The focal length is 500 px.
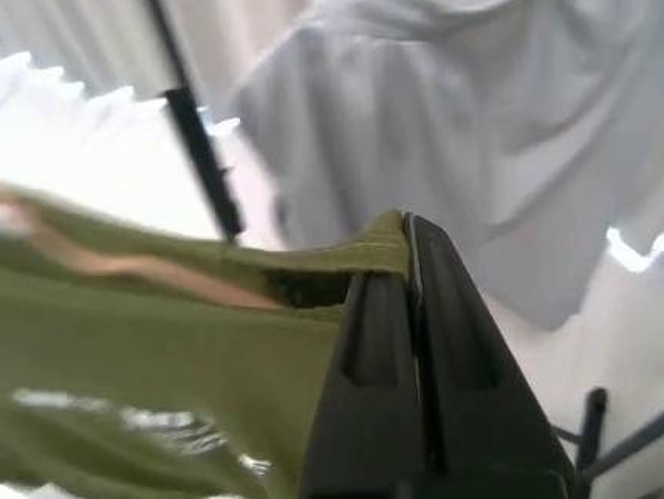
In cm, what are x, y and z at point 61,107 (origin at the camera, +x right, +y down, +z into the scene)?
(-99.9, -52.5, 187.3)

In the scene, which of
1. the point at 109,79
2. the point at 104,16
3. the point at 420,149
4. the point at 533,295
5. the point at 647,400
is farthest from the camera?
the point at 109,79

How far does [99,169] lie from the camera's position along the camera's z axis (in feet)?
5.418

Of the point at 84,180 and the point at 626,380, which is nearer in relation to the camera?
the point at 626,380

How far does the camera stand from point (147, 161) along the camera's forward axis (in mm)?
1661

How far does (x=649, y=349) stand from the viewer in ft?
3.779

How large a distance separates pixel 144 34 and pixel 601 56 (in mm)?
1441

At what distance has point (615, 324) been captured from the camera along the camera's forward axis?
119.7 cm

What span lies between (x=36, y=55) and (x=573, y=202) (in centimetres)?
203.7

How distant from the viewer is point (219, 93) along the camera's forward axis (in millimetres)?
1626

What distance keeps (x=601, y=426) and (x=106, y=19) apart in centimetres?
176.6

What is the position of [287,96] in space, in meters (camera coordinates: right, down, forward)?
(-0.032, -0.109, 0.356)

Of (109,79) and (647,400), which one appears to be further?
(109,79)

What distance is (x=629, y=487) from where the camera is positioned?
38.42 inches

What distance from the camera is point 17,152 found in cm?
172.8

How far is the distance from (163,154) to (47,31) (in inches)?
23.96

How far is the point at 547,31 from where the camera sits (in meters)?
0.399

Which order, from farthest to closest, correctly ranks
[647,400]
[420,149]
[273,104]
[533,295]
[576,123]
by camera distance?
[647,400] → [533,295] → [576,123] → [420,149] → [273,104]

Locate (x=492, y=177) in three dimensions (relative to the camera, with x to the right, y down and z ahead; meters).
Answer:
(0.166, -0.075, 0.504)

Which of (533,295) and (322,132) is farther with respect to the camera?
(533,295)

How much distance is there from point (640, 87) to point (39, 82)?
7.015ft

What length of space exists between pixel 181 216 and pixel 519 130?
120.6 centimetres

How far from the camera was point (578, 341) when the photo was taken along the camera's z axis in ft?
3.863
